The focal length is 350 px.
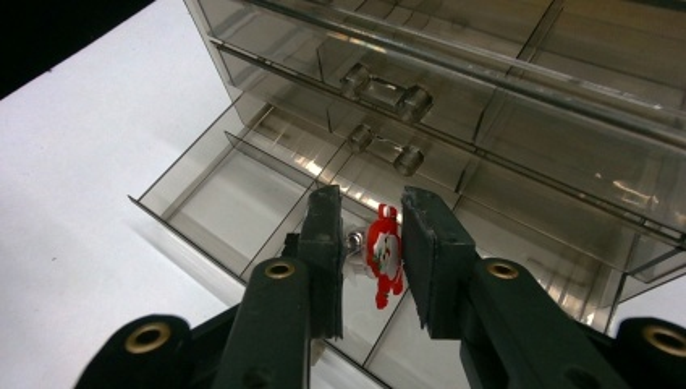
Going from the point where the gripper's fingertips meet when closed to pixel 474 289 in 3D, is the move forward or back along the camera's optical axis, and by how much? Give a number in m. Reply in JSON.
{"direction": "back", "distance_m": 0.044}

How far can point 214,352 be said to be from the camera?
0.216ft

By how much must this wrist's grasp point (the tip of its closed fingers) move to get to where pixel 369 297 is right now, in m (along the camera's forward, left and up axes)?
(0.064, -0.005, -0.045)

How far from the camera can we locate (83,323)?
0.606ft

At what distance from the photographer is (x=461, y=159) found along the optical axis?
14.2 cm

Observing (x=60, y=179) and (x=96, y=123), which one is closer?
(x=60, y=179)

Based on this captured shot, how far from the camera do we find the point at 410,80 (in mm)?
127

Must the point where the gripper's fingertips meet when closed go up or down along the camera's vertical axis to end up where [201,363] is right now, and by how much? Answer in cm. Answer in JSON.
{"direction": "down", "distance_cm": 2.4}

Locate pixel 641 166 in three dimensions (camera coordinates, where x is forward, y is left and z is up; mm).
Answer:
(100, -86, 8)

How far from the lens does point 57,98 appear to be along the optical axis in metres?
0.284

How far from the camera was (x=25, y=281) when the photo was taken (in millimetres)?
201

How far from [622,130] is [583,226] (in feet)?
0.156

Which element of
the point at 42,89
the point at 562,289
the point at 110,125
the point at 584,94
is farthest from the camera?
the point at 42,89

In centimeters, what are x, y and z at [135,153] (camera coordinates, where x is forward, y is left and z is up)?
(24.5, 14.5, 2.9)

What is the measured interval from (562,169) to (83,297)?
9.37 inches

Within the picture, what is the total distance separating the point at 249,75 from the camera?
19.0 centimetres

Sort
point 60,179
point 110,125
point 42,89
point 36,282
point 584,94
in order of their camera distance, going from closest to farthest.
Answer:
point 584,94 → point 36,282 → point 60,179 → point 110,125 → point 42,89

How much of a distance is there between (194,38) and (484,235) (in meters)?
0.288

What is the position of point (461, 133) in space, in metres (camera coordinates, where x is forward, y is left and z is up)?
(0.131, -0.045, 0.023)

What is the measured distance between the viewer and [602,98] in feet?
0.320

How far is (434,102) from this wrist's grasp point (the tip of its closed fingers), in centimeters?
4.9

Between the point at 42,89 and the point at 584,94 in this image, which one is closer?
the point at 584,94

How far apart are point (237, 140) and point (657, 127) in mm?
204

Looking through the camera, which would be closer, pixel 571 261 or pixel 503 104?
pixel 503 104

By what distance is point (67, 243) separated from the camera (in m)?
0.211

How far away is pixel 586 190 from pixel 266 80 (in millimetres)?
150

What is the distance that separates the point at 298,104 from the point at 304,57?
3.4cm
